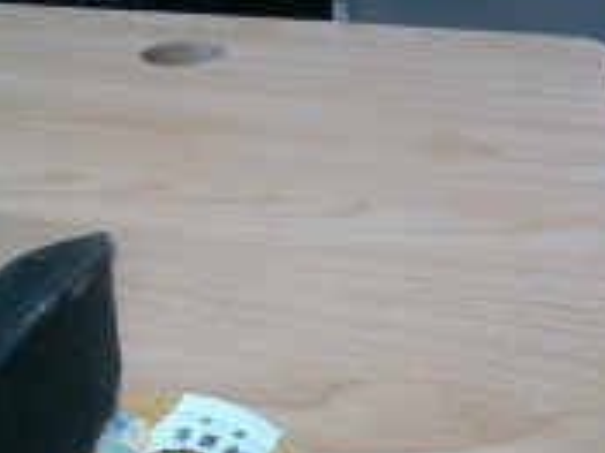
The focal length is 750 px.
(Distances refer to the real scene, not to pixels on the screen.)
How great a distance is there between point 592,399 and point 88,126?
25.9 cm

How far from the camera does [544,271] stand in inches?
9.63

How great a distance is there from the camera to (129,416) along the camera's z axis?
160 millimetres

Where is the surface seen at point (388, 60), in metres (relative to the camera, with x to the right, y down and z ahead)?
(0.050, -0.095, 0.433)

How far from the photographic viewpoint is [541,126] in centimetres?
35.1

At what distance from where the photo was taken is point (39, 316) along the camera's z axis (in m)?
0.077

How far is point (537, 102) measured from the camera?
377mm

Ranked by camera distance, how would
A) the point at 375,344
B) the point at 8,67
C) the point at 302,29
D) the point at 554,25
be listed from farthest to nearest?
the point at 554,25 → the point at 302,29 → the point at 8,67 → the point at 375,344

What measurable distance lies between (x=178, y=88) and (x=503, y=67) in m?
0.181

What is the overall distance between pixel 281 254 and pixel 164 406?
0.103 meters

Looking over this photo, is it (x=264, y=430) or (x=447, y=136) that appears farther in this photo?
(x=447, y=136)

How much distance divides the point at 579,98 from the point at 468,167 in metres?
0.106

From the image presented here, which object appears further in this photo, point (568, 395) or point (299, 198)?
point (299, 198)

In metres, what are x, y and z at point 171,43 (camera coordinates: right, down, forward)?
(-0.080, -0.112, 0.468)

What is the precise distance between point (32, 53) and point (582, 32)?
1.165m

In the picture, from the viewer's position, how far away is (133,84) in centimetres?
40.5

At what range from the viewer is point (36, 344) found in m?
0.076

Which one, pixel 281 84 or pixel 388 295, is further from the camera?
pixel 281 84

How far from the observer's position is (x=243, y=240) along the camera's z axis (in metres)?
0.266

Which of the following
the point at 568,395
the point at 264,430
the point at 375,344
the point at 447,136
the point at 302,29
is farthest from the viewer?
the point at 302,29

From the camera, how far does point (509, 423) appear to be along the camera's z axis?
0.186 metres

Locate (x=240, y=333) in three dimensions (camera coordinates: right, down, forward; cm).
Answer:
(-1.8, 3.2, 22.1)

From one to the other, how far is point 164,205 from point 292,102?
0.118m
